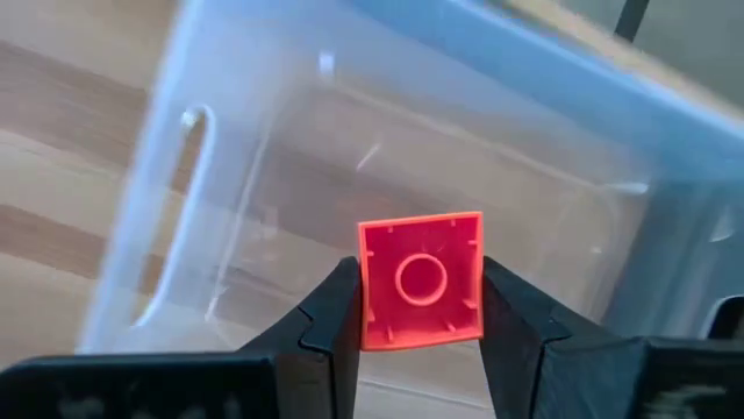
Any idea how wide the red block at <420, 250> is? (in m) Approximately 0.029 meters.
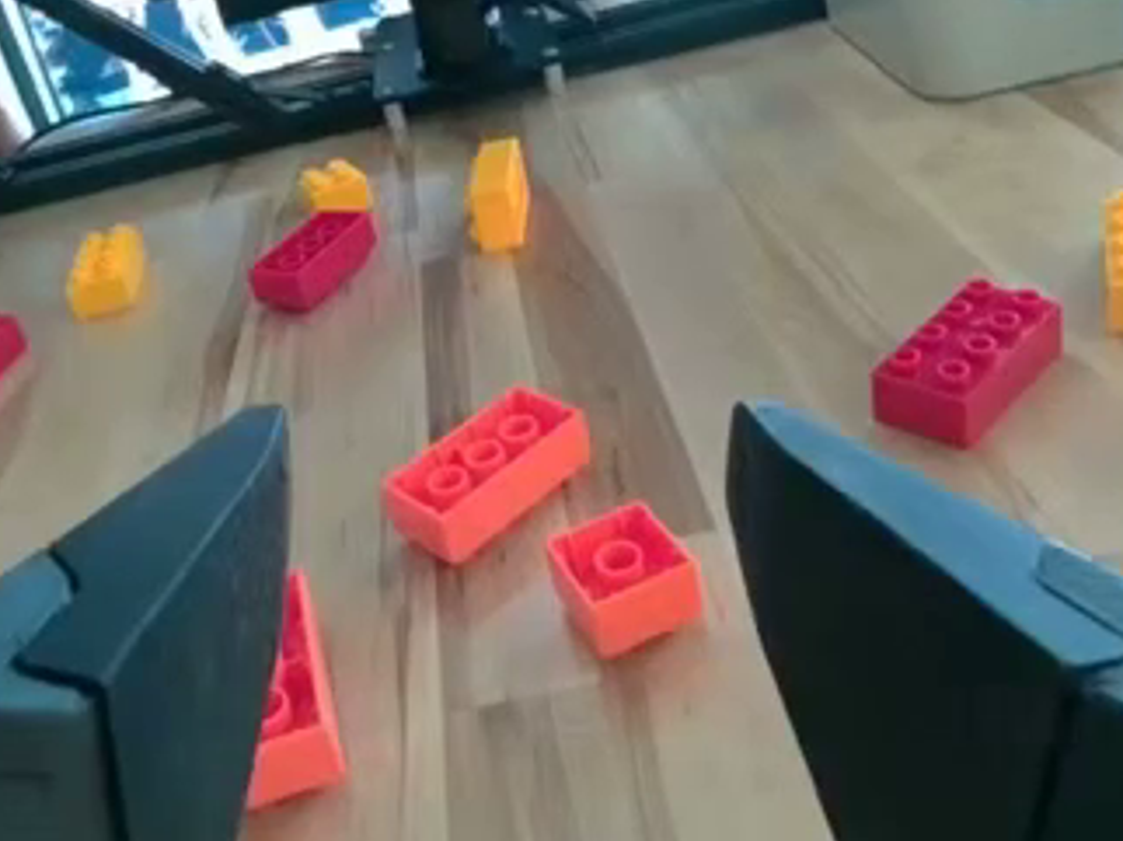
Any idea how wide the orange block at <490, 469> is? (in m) Approximately 0.035 meters.
